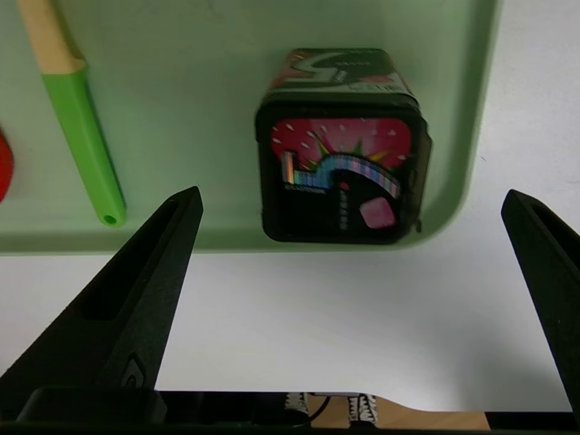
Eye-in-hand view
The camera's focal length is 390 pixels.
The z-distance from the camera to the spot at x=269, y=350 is two hundred fifty-eight millimetres.
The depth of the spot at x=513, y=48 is one hundred fifty-six millimetres.
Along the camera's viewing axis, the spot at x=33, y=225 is two hundred twenty millimetres out.
